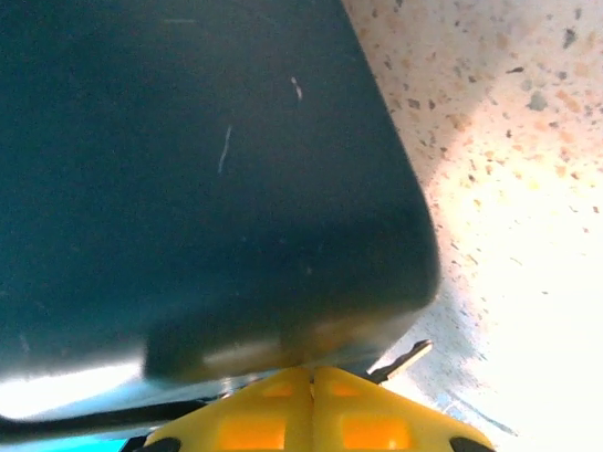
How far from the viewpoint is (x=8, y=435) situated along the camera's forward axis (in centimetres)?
6.5

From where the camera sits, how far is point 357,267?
6.6 cm

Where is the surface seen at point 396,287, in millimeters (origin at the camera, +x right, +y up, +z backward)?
(15, -10, -68)

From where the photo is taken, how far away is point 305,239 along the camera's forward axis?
6.5 cm

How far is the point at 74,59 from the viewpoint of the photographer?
70 mm

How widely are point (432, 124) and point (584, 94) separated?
4.6 cm

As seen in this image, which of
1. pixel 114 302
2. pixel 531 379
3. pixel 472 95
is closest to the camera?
pixel 114 302

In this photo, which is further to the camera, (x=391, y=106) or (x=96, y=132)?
(x=391, y=106)

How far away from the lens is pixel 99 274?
62 millimetres

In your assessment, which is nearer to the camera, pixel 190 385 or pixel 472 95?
pixel 190 385

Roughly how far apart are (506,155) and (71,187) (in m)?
0.087

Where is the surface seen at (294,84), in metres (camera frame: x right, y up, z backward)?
(-0.001, 0.023, -0.071)

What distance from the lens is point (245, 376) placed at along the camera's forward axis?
78 mm

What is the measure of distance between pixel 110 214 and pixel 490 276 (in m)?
0.117

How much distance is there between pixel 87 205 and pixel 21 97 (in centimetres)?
2.1

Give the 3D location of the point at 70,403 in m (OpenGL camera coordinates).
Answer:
(-0.035, -0.027, -0.066)

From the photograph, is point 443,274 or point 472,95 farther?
point 443,274

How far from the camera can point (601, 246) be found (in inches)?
3.45

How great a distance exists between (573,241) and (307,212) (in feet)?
0.215

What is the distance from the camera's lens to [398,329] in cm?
7.9

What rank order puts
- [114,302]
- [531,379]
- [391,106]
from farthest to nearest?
[531,379]
[391,106]
[114,302]

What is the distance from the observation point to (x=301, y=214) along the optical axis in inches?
2.58
